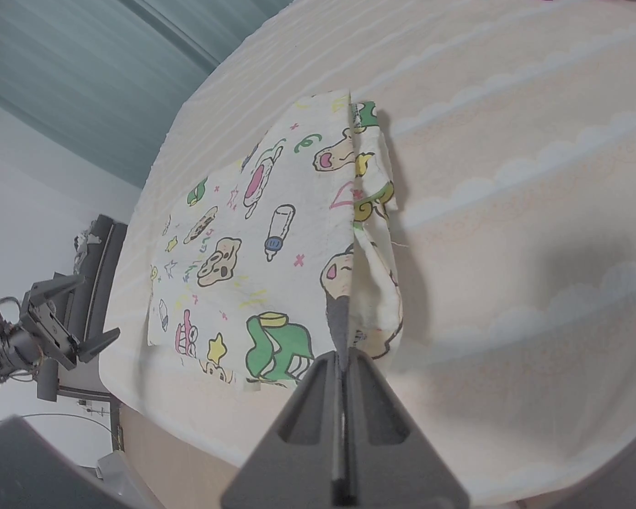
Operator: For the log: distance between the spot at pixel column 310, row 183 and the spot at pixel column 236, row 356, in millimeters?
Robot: 115
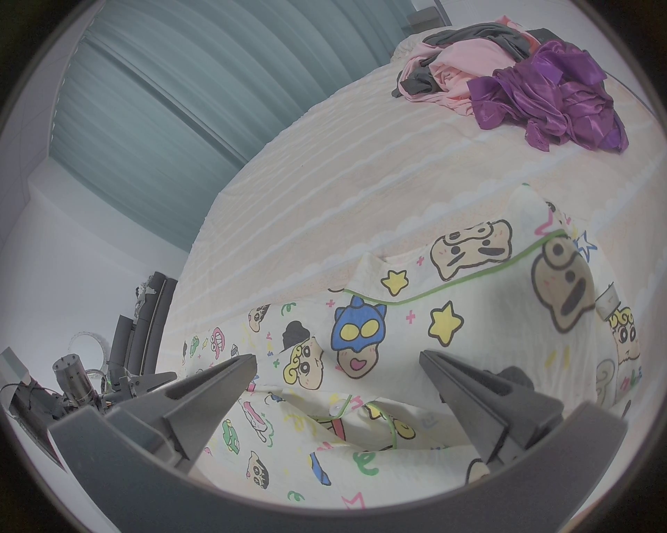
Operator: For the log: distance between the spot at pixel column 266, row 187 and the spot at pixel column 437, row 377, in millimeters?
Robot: 540
